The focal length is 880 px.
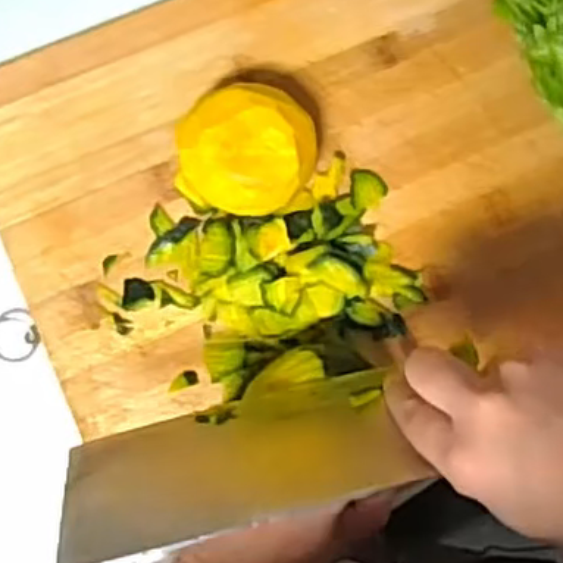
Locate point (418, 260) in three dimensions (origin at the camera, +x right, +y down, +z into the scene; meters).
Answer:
(0.079, -0.012, 0.502)

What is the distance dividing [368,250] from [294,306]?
5.2 centimetres

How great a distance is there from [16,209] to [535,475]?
315mm

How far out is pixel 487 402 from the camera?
0.345 m

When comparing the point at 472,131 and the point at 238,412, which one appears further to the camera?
the point at 472,131

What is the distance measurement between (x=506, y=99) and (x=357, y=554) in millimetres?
377

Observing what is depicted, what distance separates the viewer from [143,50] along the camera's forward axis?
0.504m

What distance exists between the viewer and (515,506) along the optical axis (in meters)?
0.339

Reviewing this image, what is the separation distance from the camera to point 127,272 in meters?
0.502

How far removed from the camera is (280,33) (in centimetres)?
49.7

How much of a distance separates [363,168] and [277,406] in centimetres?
14.7

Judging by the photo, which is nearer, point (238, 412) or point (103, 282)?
point (238, 412)

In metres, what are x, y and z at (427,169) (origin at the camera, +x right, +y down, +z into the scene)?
(0.084, -0.065, 0.502)

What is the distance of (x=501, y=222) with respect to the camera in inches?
19.70

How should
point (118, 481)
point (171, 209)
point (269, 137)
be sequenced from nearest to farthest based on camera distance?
point (118, 481) < point (269, 137) < point (171, 209)

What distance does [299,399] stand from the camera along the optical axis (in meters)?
0.437

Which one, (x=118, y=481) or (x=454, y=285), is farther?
(x=454, y=285)

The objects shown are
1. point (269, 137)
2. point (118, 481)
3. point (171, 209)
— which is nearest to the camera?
point (118, 481)

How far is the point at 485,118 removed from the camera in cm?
49.9

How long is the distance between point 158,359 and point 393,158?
0.173 m

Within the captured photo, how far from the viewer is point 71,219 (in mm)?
502

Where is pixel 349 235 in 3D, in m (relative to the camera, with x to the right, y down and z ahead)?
(0.038, -0.026, 0.497)

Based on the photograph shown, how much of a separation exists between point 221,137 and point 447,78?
0.143 m
